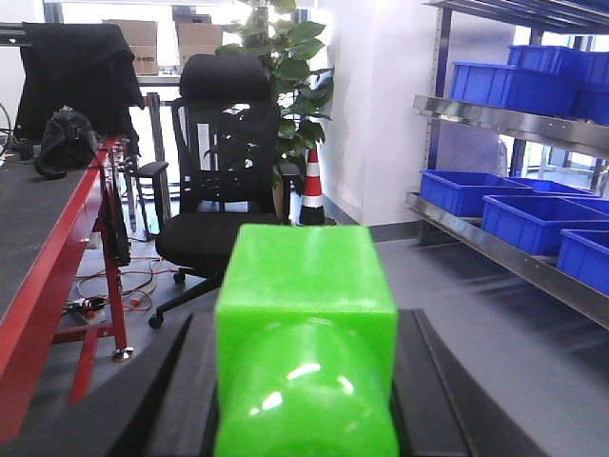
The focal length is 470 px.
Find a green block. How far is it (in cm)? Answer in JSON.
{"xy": [304, 280], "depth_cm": 9.1}
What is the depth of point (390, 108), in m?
2.466
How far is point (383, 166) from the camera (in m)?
2.561
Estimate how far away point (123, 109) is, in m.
1.919
